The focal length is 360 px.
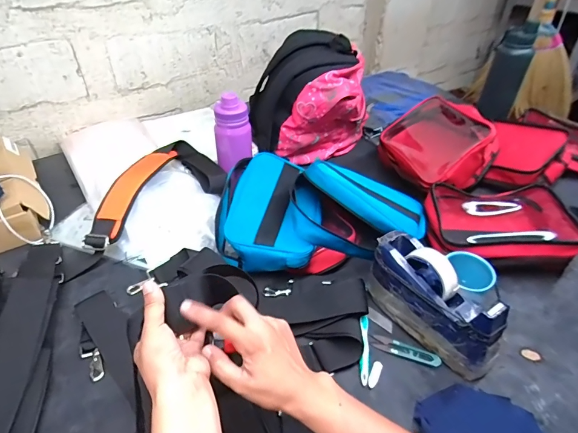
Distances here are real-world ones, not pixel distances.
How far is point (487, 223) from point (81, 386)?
738mm

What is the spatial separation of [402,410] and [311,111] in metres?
0.60

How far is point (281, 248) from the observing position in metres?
0.59

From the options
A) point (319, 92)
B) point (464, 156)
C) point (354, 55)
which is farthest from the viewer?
point (354, 55)

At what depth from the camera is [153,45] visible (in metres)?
1.02

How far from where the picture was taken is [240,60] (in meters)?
1.21

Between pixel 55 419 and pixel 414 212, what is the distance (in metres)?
0.68

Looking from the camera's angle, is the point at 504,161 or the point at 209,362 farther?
the point at 504,161

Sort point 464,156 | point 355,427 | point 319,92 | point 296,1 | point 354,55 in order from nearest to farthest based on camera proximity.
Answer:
point 355,427 < point 464,156 < point 319,92 < point 354,55 < point 296,1

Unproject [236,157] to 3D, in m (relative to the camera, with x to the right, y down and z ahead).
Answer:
(-0.114, -0.128, 0.768)

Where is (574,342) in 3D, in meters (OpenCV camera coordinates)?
(0.434, 0.192, 0.560)

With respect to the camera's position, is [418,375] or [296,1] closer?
[418,375]

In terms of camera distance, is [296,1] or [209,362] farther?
[296,1]

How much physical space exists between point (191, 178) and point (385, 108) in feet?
2.40

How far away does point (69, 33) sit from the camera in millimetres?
893

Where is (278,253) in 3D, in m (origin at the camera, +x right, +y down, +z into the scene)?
(-0.018, 0.061, 0.590)

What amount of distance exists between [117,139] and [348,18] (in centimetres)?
98.9

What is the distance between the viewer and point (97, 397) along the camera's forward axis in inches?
18.63

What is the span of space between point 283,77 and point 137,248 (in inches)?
19.75

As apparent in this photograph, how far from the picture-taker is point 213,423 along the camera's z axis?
29.7 cm

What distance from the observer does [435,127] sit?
34.47 inches

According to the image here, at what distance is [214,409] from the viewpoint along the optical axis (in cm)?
30.8

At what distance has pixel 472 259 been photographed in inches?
22.96
